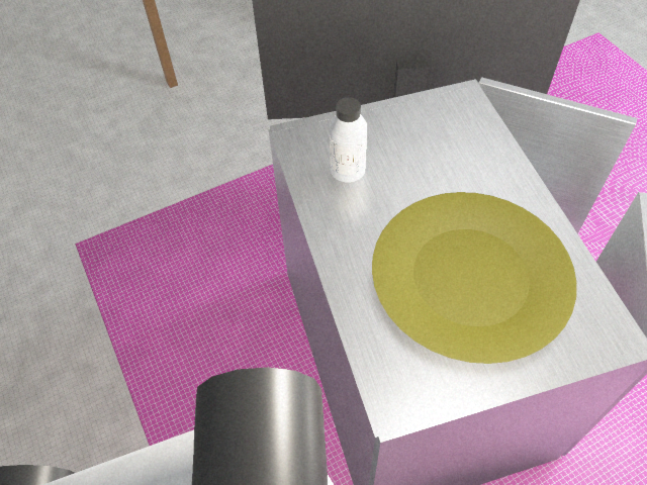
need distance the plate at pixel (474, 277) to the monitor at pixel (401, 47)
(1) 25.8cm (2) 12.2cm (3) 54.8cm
(3)

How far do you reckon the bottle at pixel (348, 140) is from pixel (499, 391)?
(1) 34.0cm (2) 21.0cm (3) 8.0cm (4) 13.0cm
(1)

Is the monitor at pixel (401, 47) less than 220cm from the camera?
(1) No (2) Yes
(2)

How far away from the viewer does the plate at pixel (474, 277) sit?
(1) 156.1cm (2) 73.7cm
(2)

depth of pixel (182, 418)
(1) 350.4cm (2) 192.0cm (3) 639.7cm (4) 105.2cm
(4)

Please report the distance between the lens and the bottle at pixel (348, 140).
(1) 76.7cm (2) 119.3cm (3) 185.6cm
(1)

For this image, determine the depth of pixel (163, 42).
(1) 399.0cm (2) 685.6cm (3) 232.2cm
(3)

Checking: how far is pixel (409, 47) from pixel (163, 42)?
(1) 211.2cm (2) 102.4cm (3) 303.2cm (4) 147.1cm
(4)

